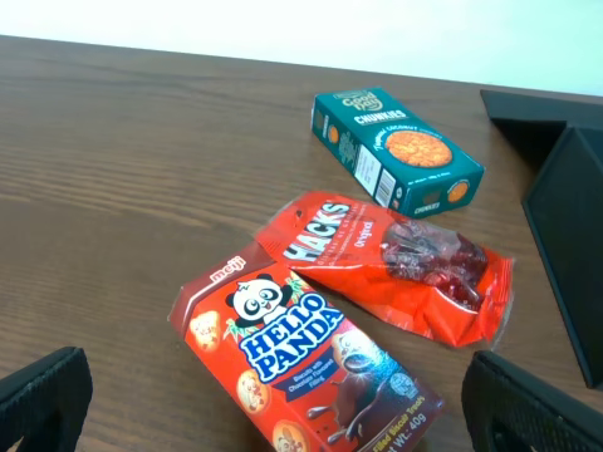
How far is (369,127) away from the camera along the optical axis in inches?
14.93

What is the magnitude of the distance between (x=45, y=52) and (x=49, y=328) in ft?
1.611

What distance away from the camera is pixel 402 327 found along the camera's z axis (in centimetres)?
26.5

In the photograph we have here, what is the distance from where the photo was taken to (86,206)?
0.331 m

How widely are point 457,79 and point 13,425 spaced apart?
2.090 ft

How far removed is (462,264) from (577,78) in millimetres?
462

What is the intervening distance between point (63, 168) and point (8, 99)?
17.7cm

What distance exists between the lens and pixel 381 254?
0.261 metres

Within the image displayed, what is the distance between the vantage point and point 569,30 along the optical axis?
0.543m

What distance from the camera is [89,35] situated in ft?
1.977

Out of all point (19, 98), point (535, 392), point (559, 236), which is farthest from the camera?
point (19, 98)

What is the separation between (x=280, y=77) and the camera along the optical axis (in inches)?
21.52

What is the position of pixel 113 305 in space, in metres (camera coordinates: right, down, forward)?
(-0.126, 0.053, 0.264)

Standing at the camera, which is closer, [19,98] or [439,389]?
[439,389]

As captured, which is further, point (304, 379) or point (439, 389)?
point (439, 389)

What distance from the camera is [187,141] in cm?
41.6

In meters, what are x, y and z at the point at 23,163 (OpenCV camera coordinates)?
(-0.264, -0.059, 0.368)

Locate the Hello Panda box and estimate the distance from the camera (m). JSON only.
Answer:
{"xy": [297, 358], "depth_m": 0.205}
